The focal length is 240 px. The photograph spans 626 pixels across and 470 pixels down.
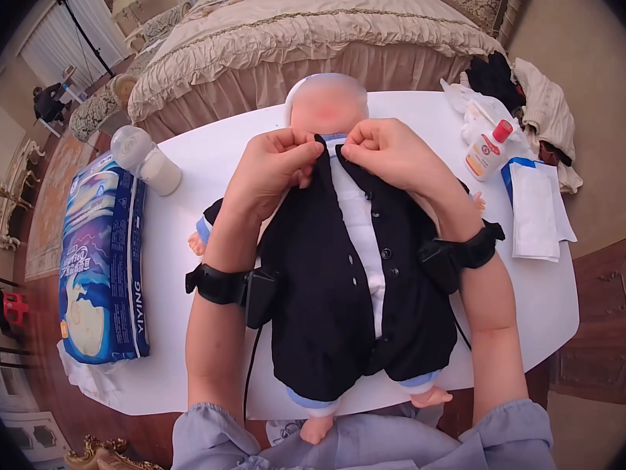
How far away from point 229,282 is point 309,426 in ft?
0.691

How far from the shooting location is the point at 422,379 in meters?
0.220

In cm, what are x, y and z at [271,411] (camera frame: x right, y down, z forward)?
(-6.1, 24.8, 26.6)

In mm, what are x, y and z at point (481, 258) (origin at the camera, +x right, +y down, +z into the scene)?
(173, 24, 201)

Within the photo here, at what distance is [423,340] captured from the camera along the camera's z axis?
0.209 m

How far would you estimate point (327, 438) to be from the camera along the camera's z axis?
0.738ft

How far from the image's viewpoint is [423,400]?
23.3cm

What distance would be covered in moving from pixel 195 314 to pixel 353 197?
0.705ft

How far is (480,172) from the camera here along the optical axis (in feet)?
1.076

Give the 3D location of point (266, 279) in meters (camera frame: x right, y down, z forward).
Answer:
(-0.044, 0.042, 0.219)

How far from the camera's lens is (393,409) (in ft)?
1.087

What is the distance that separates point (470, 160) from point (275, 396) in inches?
18.86

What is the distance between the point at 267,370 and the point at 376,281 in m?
0.188

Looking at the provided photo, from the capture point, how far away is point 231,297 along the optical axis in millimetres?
229

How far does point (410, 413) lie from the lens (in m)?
0.313

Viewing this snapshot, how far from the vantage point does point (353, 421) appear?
273 mm

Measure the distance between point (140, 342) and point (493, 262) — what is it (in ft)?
1.633
